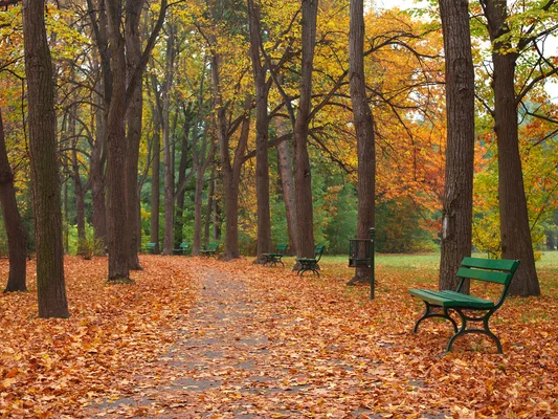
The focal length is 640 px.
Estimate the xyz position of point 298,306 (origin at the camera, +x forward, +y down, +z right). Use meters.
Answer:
(12.26, 1.85, 0.38)

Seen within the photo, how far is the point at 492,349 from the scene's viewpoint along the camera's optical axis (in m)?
7.53

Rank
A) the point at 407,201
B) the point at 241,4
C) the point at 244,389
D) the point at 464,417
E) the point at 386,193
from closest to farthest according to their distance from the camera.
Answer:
the point at 464,417 < the point at 244,389 < the point at 241,4 < the point at 386,193 < the point at 407,201

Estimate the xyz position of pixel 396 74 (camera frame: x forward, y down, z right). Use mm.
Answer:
(22128, -4629, 4035)

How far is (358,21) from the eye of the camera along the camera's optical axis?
1602 centimetres

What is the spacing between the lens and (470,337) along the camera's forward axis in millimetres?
8307

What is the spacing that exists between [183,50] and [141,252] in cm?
1297

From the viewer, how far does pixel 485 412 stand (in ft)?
16.5

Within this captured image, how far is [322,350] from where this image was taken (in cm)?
786

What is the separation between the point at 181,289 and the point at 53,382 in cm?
929

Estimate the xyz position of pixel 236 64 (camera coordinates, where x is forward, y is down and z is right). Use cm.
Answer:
(2805, -632, -187)

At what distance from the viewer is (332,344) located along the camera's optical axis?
329 inches

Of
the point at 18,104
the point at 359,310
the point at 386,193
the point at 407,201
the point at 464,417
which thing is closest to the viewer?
the point at 464,417

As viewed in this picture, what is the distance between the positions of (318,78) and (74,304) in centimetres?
1443

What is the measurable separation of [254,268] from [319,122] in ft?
21.6

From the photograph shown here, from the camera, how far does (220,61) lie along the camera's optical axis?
29.2m

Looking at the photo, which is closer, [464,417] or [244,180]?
[464,417]

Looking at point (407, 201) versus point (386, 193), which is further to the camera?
point (407, 201)

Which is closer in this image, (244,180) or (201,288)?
(201,288)

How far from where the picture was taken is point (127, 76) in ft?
69.5

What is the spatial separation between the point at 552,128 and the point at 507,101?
5.95m

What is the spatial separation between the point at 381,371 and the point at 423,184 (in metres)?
29.7

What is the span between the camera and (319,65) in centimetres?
2295
